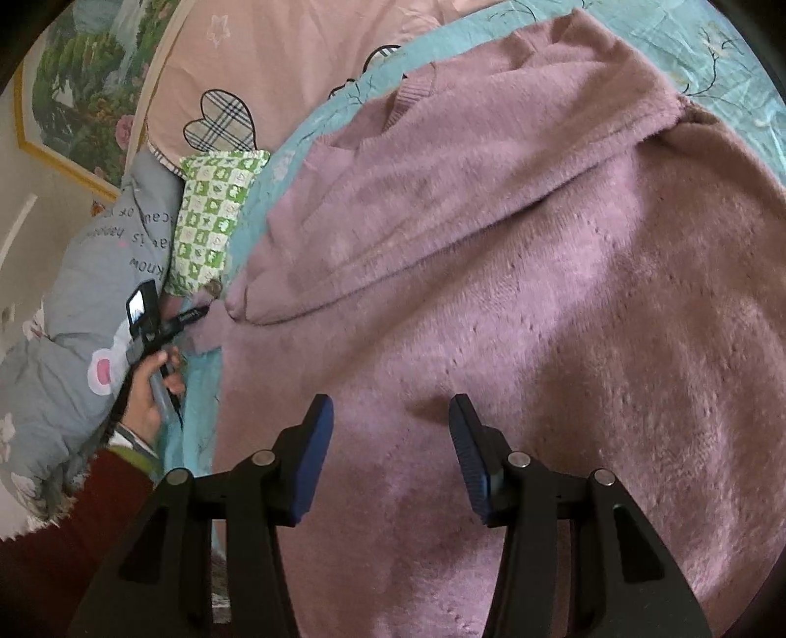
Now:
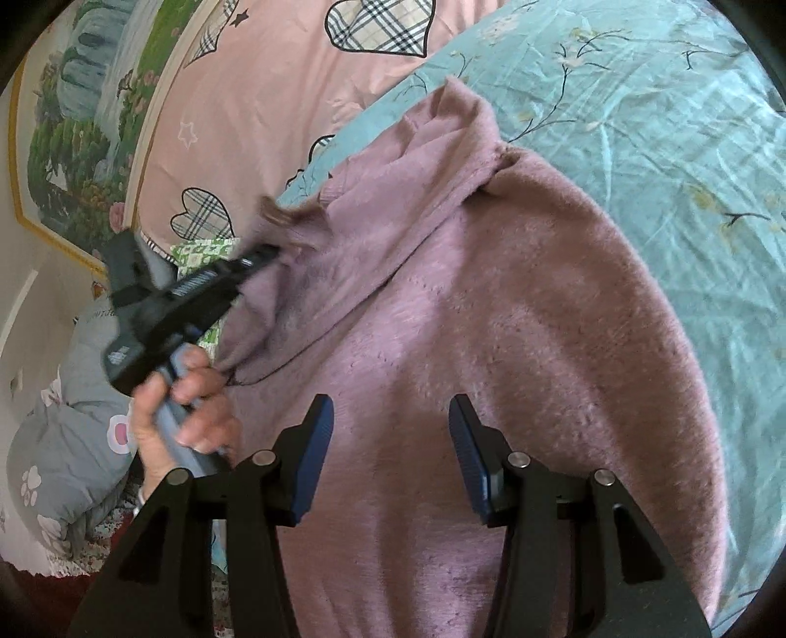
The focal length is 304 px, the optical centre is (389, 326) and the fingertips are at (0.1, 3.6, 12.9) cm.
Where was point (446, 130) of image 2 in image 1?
[578, 58]
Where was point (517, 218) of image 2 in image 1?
[717, 186]
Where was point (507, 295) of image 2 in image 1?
[722, 279]
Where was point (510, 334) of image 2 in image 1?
[744, 335]
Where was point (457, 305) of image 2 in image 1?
[646, 270]
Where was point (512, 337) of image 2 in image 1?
[747, 339]
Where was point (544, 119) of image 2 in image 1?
[703, 91]
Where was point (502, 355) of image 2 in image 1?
[738, 359]
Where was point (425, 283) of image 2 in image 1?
[598, 225]
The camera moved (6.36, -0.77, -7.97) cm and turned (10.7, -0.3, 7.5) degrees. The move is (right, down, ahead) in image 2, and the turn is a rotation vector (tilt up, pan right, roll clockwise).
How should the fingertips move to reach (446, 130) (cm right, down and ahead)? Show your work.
In image 1: (578, 58)
Lens distortion: too large to triangulate
Estimated depth: about 23.3 cm
Right of the camera: about 5.2 cm
Down from the camera: about -18.0 cm
Offset = (right, down, depth) - fingertips = (5.2, -18.0, 23.3) - (0.1, 3.6, 12.9) = (5.1, -21.6, 10.4) cm
Would closing now pinch that exact spot? no
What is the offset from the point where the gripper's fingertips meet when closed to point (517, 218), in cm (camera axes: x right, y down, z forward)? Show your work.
In image 1: (717, 186)
Lens distortion: too large to triangulate
Estimated depth: about 14.7 cm
Right of the camera: about 6.9 cm
Down from the camera: about -5.9 cm
Offset = (right, down, depth) - fingertips = (6.9, -5.9, 14.7) - (0.1, 3.6, 12.9) = (6.8, -9.5, 1.8) cm
Would closing now pinch that exact spot? no
